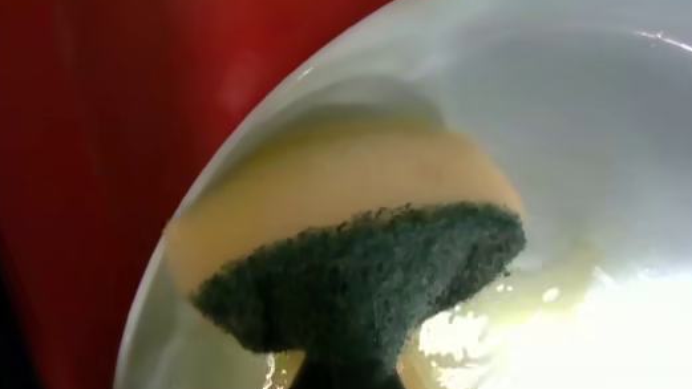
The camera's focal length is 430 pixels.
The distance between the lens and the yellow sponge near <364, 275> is 7.0cm.
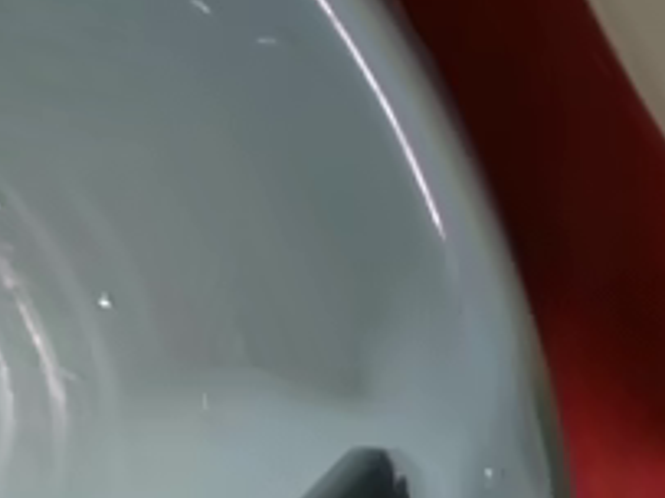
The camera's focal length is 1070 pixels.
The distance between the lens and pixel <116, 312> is 11.6cm.
